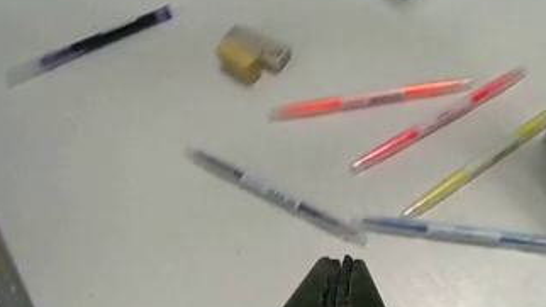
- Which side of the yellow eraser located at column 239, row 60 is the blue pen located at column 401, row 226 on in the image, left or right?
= right
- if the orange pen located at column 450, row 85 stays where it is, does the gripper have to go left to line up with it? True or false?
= False.
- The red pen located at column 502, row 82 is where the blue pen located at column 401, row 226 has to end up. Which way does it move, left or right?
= right
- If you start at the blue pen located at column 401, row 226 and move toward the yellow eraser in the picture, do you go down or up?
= up
